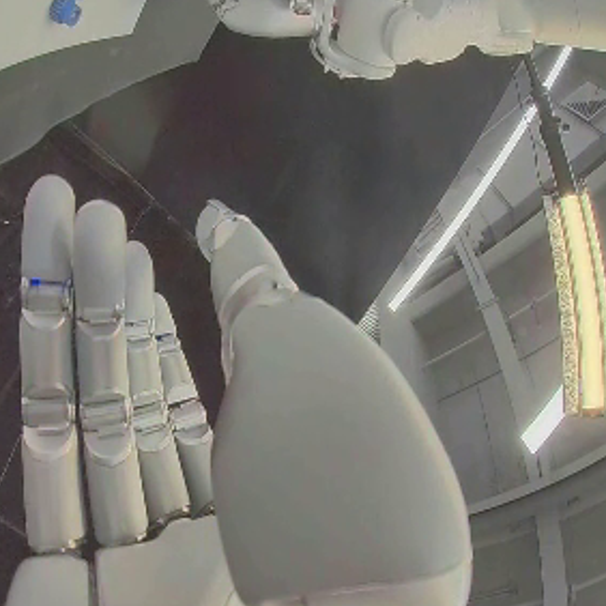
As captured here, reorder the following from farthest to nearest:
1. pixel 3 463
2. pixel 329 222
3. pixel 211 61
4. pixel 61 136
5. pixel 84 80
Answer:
1. pixel 329 222
2. pixel 211 61
3. pixel 61 136
4. pixel 3 463
5. pixel 84 80

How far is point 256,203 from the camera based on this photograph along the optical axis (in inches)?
42.88

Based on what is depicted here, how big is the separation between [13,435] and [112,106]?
2.742ft

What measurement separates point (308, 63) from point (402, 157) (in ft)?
1.74

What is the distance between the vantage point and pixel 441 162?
1302mm

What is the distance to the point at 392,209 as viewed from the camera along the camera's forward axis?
1321mm

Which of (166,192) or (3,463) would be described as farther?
(166,192)

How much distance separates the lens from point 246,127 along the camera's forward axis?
96.3 centimetres

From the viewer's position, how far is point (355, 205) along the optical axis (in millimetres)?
1251

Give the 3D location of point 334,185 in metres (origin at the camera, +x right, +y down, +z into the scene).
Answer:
(0.135, -0.386, 1.182)

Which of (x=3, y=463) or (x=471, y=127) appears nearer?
(x=3, y=463)

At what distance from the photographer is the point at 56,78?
199 mm

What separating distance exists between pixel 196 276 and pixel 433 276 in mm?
3054

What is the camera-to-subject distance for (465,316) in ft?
9.06

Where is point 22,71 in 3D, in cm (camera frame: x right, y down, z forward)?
(-22.8, -17.3, 14.6)

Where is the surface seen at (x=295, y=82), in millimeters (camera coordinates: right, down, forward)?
(-4, -639, 960)

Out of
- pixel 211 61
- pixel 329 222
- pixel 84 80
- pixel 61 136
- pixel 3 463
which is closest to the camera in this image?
pixel 84 80

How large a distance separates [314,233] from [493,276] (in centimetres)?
238.5

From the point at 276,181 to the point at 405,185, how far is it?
0.61 metres

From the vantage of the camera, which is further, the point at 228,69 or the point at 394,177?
the point at 394,177

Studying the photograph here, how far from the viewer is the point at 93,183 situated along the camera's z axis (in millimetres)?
728

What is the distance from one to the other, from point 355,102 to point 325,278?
0.62 m

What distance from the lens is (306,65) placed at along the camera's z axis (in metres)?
0.95
